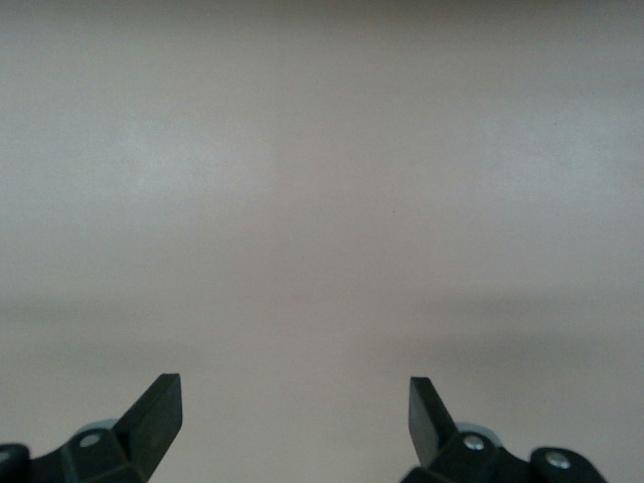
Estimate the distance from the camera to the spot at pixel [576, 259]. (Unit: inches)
20.9in.

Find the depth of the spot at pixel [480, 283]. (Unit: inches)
21.2in.

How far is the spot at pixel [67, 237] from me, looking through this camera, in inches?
21.4in.

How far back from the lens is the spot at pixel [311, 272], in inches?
21.4in.

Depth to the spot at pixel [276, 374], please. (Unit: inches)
21.9in.

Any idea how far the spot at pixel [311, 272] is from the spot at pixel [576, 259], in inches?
14.3in.

